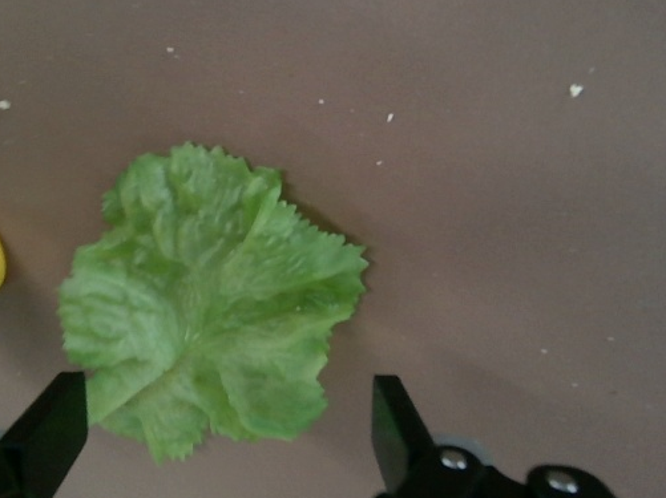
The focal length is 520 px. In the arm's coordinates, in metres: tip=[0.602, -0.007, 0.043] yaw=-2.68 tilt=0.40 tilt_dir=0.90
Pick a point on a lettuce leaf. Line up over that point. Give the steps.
Lettuce leaf: at (201, 311)
Spot straight below the gripper: (270, 336)
Gap right in the picture ≈ -0.028 m
Gap up in the picture ≈ 0.006 m
Picture right, in the arm's axes = (cos(yaw), sin(yaw)) = (cos(-2.68), sin(-2.68)) = (-0.895, -0.445)
Picture up, in the arm's axes = (-sin(yaw), cos(yaw)) = (0.445, -0.895)
Move = gap right × picture right + gap up × picture up = -0.028 × (-0.895, -0.445) + 0.006 × (0.445, -0.895) = (0.028, 0.007) m
New position = tip + move = (0.602, -0.007) + (0.028, 0.007) = (0.630, 0.000) m
Distance to move = √(0.028² + 0.007²) = 0.029 m
Lined up before moving (within 0.02 m)? 0.029 ≥ 0.02, so no
